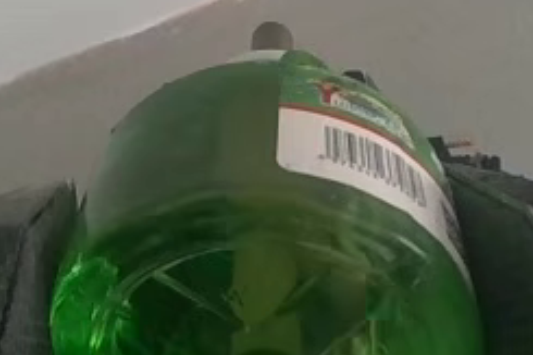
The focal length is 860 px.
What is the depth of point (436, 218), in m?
0.080
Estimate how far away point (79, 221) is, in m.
0.087
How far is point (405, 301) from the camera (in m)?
0.078
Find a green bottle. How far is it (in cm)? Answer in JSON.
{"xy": [266, 336], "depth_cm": 8.1}
